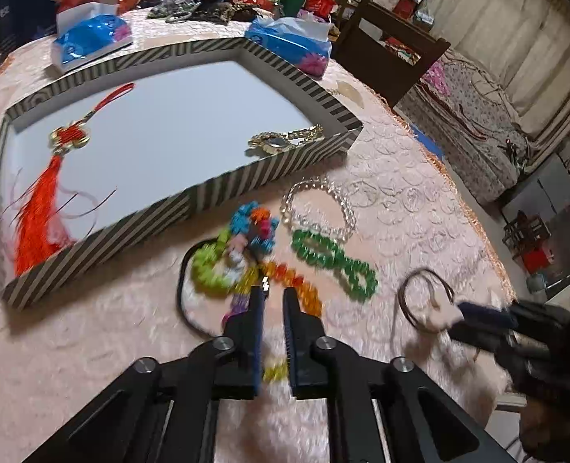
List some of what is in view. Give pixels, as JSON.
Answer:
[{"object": "red tassel", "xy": [38, 212]}, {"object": "multicoloured bead strand", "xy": [295, 285]}]

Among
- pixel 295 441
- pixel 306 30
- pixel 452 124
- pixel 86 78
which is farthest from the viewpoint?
pixel 452 124

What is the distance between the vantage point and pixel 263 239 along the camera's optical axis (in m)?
0.161

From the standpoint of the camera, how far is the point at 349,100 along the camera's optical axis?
1.071 ft

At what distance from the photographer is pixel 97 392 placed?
95mm

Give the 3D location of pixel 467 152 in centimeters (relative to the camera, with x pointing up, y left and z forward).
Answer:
(72.4, -167.0, 178.6)

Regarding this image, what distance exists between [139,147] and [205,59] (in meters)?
0.188

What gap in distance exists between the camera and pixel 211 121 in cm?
22.0

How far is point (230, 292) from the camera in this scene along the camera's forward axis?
5.97 inches

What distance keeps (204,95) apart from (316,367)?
273mm

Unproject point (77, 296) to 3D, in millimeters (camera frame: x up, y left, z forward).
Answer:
(-42, 132, 117)

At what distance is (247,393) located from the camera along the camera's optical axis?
65 mm

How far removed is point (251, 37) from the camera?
28.8cm

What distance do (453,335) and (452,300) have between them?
83 millimetres

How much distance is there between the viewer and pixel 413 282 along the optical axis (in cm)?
20.1

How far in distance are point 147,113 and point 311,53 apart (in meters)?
0.250

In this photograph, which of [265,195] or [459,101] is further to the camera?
[459,101]

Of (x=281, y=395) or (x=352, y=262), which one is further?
(x=352, y=262)
